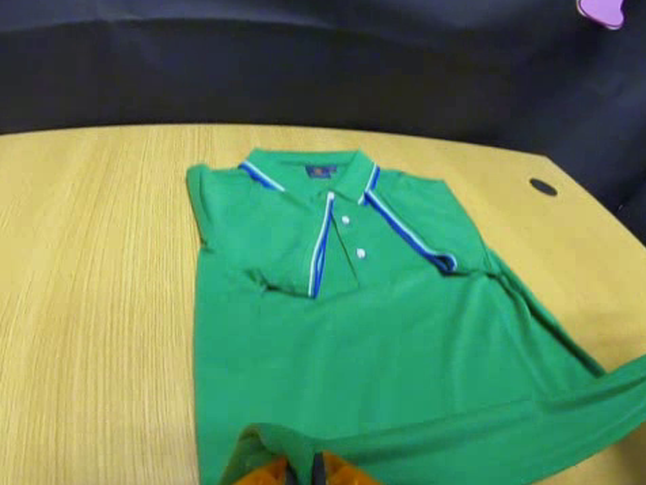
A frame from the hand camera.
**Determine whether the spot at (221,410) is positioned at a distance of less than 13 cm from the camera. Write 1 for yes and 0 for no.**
0

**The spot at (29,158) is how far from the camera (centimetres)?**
44.6 cm.

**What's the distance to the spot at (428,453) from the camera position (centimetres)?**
21.3 cm.

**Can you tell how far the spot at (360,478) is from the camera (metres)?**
0.115 m.

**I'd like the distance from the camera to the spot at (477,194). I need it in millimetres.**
553 mm.

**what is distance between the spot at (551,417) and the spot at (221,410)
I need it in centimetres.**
22.0 cm.

